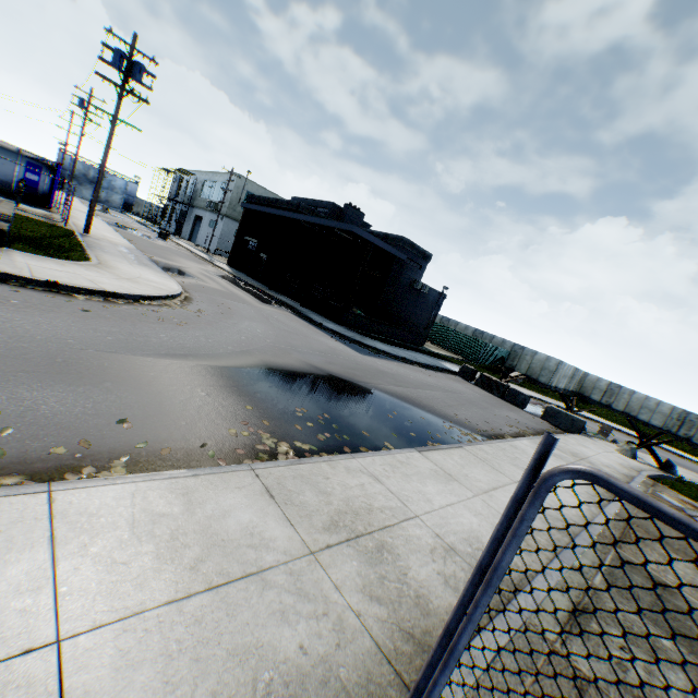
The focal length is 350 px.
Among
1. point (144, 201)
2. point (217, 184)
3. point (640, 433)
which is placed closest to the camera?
point (640, 433)

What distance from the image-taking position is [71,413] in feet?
14.3

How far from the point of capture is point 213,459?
4.55 m

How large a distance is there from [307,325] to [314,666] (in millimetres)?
16476

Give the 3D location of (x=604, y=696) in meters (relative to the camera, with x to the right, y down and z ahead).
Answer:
(2.28, 3.10, 3.11)

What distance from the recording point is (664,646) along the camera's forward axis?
4090 mm

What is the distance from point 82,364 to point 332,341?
11.5m

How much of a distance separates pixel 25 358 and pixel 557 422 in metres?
20.1

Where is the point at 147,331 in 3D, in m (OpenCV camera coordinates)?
(-4.78, -0.43, 8.30)

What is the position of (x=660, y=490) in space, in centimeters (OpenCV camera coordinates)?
(1062, 482, 1190)

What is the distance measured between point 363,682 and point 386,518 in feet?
6.55

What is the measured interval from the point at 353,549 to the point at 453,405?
10386 mm

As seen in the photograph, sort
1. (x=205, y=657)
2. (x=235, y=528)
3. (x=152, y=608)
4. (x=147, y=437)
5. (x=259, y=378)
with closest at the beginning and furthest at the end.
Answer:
(x=205, y=657)
(x=152, y=608)
(x=235, y=528)
(x=147, y=437)
(x=259, y=378)

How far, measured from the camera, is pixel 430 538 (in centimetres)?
436

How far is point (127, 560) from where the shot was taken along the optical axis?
265 cm

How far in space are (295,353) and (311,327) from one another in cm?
680

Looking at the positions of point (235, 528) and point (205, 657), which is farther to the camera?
point (235, 528)

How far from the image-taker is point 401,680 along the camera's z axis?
257 cm

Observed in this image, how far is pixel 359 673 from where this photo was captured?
251cm

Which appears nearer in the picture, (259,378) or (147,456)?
(147,456)

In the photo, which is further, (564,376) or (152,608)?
(564,376)

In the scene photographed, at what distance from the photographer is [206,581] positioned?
2727mm

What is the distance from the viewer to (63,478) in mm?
3395
